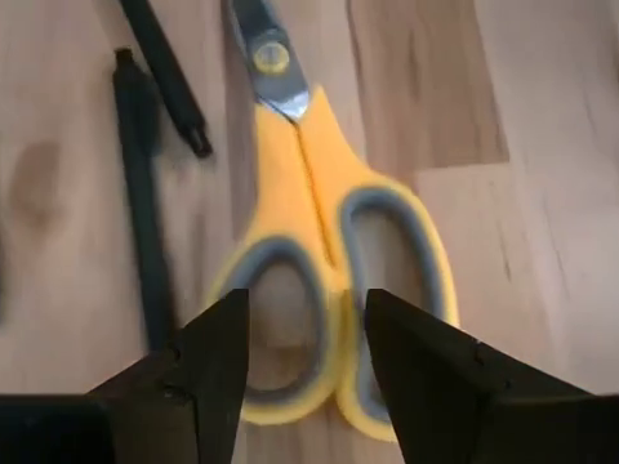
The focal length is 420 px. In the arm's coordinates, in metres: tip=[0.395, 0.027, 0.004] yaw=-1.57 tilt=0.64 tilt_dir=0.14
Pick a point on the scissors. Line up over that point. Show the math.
Scissors: pixel (320, 186)
Where the gripper would land: (313, 304)
Error right in the picture ≈ 0.003 m
Error up in the picture ≈ 0.032 m
Picture right, in the arm's axes = (cos(yaw), sin(yaw)) = (cos(-1.57), sin(-1.57)) = (0.001, -1.000)
Picture up, in the arm's axes = (-sin(yaw), cos(yaw)) = (1.000, 0.001)
Move = error right × picture right + error up × picture up = 0.003 × (0.001, -1.000) + 0.032 × (1.000, 0.001) = (0.032, -0.003) m
Goal = tip + move = (0.395, 0.027) + (0.032, -0.003) = (0.427, 0.024) m
Distance to move = √(0.032² + (-0.003)²) = 0.032 m
Lined up before moving (within 0.02 m)? 0.032 ≥ 0.02, so no
